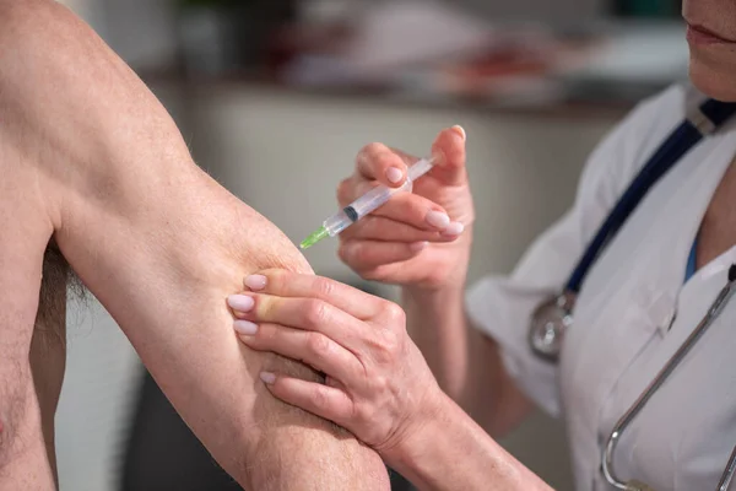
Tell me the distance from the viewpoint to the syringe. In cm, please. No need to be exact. Close to 93 cm.
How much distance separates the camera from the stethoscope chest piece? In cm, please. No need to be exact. 106 cm, roughly.
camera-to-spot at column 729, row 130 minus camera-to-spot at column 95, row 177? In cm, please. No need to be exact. That's about 17 cm.
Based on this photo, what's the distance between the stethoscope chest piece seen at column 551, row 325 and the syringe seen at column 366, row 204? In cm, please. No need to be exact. About 21 cm.
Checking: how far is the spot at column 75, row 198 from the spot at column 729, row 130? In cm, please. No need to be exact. That's roughly 44 cm.
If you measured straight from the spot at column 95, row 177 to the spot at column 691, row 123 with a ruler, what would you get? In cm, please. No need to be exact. About 42 cm apart.
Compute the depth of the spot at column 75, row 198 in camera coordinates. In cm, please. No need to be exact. About 82 cm.
